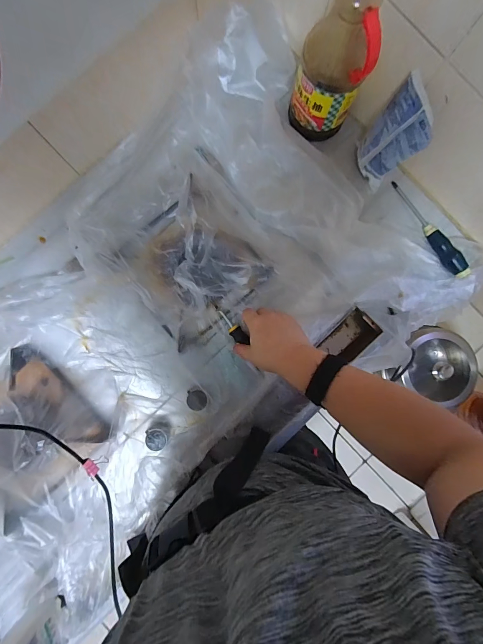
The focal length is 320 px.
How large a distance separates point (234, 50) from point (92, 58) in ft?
0.80

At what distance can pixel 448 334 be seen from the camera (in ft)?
3.74

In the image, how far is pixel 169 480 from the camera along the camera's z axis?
0.54 m

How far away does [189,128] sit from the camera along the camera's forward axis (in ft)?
1.86

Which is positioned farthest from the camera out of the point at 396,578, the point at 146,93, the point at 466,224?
the point at 466,224

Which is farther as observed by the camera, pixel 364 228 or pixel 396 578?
pixel 364 228

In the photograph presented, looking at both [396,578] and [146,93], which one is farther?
[146,93]

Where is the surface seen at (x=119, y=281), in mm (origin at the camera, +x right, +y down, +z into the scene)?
(-185, -61, 490)

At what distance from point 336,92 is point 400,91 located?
0.09m

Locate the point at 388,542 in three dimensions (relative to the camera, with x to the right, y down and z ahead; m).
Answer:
(0.098, 0.147, 0.216)

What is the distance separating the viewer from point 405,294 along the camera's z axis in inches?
20.94

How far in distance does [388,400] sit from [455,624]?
0.717 feet

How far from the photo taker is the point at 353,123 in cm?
57.9

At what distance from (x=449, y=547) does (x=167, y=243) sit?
51.4 centimetres

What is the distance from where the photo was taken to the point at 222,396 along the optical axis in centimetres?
53.1

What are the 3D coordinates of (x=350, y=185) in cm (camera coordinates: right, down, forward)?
(19.5, -24.5, 58.0)

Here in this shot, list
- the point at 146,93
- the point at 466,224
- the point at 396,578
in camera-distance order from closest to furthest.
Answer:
the point at 396,578 → the point at 146,93 → the point at 466,224

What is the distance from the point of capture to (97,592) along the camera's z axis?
1.708ft

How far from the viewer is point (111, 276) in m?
0.48

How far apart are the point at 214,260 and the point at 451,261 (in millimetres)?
414

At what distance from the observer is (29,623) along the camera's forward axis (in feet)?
1.58

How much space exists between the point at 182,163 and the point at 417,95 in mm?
374
